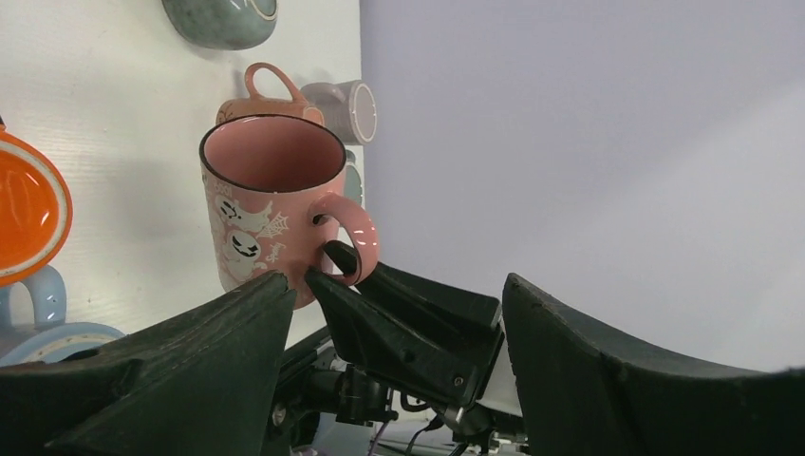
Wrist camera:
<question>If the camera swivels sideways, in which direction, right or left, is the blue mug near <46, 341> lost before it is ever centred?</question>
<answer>Right</answer>
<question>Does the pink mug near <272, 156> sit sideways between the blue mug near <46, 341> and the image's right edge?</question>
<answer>Yes</answer>
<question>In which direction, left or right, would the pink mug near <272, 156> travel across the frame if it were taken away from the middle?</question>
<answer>Left</answer>
